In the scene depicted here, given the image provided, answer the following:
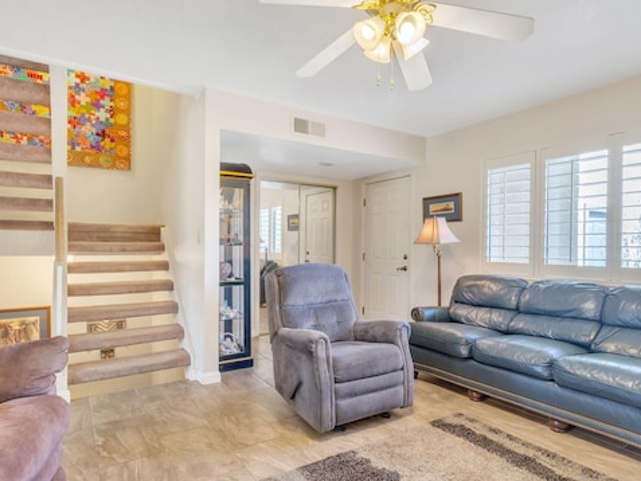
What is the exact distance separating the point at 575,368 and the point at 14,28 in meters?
3.90

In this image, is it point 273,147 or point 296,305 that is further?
point 273,147

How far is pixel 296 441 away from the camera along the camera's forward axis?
234 centimetres

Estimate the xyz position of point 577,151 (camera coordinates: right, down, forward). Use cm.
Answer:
(220, -76, 329)

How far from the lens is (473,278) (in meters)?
3.64

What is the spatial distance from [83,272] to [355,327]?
2.70 m

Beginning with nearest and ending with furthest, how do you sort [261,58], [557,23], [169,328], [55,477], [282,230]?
[55,477] → [557,23] → [261,58] → [169,328] → [282,230]

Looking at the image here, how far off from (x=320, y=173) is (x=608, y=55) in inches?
135

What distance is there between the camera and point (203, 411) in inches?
111

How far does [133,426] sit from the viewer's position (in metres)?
2.61

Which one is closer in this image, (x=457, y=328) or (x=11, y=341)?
(x=457, y=328)

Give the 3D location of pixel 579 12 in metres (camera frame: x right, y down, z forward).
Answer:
(1.41, -1.24, 2.12)

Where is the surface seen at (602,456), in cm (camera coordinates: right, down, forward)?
(156, 120, 206)

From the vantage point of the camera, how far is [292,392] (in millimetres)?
2569

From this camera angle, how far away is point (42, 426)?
157cm

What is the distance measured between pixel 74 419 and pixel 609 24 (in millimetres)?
4111

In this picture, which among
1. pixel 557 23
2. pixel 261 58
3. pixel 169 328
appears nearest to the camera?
pixel 557 23

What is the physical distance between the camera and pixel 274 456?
2.17 meters

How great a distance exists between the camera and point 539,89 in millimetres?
3207

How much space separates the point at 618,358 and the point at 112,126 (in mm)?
5380

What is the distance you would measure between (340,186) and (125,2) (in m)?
3.81

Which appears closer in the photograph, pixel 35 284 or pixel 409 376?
pixel 409 376

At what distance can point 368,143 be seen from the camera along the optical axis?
14.0 feet
